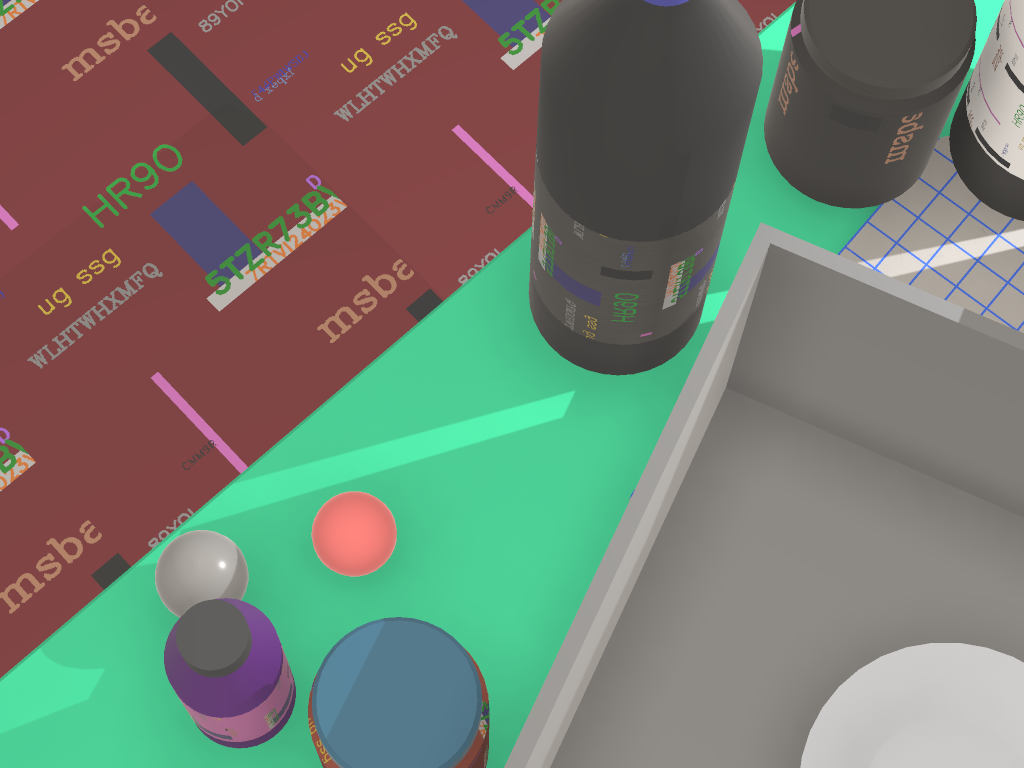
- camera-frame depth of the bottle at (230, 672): 855 mm
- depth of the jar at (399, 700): 848 mm
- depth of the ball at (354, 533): 943 mm
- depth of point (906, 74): 933 mm
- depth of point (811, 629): 967 mm
